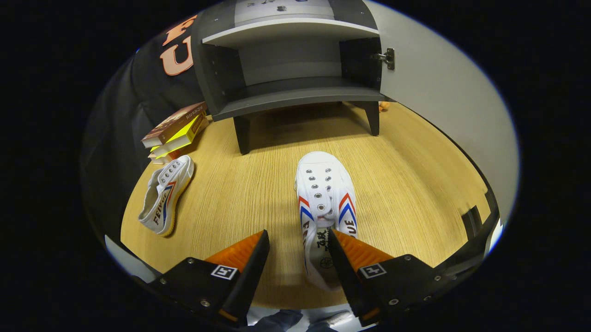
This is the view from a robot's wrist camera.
Compute the depth of the dark grey shoe cabinet near (291, 74) in camera coordinates. Answer in centimeters. 40.4 centimetres
What's the depth to point (188, 148), in centimeters? 40.1 centimetres
How far is the light wooden floor near (240, 193) from me, looking through this camera, in centimeters? 25.8 centimetres
Estimate depth: point (288, 216). Answer in centimeters. 22.1 centimetres
How far does point (386, 184) lie from the point of view of this shot, in centimeters? 23.7 centimetres
which one is more distant point (250, 99) or point (194, 148) Point (194, 148)
